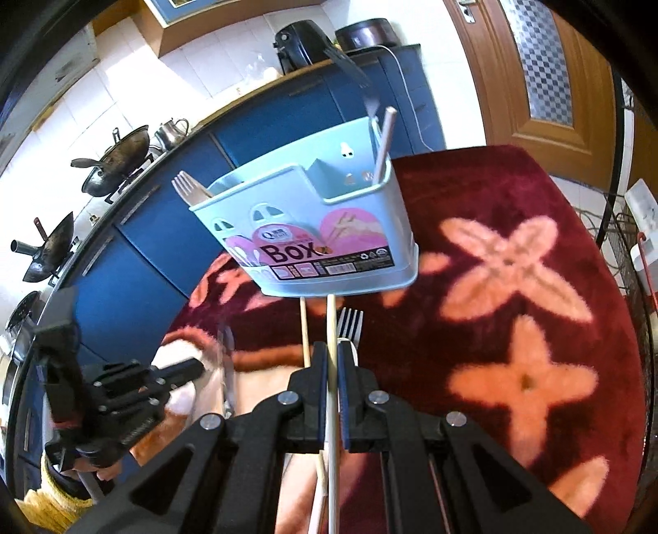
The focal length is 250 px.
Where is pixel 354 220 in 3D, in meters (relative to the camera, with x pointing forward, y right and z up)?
(0.181, 0.018, 0.048)

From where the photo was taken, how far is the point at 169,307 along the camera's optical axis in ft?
2.248

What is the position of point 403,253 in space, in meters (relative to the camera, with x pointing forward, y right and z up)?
(0.205, 0.062, 0.027)

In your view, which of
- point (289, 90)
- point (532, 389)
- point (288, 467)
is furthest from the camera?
point (289, 90)

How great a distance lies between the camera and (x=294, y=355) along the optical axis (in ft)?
0.716

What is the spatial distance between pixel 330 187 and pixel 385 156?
0.316ft

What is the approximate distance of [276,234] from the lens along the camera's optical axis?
198 millimetres

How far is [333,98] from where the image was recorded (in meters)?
0.761

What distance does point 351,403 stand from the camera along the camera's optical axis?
0.254 feet

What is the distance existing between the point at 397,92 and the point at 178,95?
3.416 ft

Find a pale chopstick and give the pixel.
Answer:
(330,325)

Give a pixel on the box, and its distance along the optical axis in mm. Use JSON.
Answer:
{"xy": [329, 242], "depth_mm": 204}

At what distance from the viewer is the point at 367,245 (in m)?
0.199

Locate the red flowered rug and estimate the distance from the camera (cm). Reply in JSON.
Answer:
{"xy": [514, 329], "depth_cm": 14.8}

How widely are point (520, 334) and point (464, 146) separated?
1.589 m

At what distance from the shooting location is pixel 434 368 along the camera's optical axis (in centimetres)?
16.0

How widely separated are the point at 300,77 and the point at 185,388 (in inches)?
36.69

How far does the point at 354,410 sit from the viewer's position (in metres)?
0.075

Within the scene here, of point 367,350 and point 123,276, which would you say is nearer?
point 367,350

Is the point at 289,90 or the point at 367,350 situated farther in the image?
the point at 289,90
